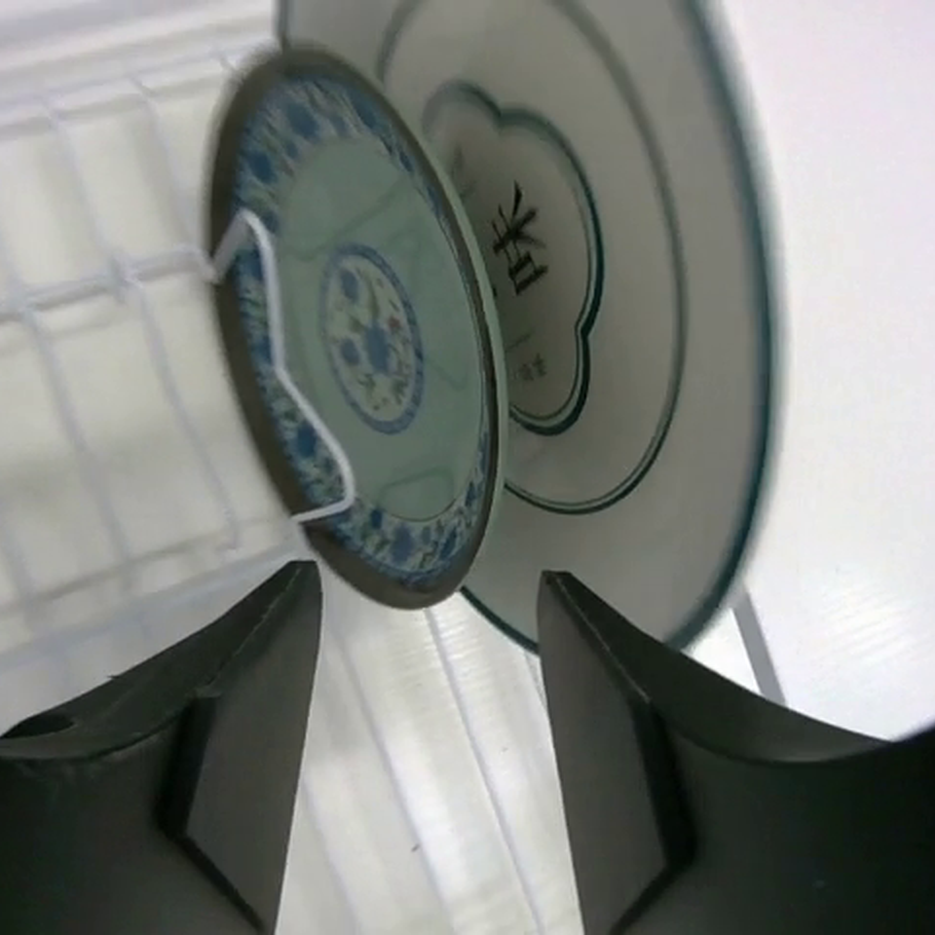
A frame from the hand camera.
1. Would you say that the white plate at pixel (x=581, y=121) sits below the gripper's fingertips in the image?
no
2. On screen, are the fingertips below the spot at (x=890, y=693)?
no
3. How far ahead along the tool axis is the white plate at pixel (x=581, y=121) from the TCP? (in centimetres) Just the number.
6.3
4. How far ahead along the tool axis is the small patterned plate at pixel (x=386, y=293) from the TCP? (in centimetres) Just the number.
7.2
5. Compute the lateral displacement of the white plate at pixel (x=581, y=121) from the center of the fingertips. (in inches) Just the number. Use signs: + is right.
1.2
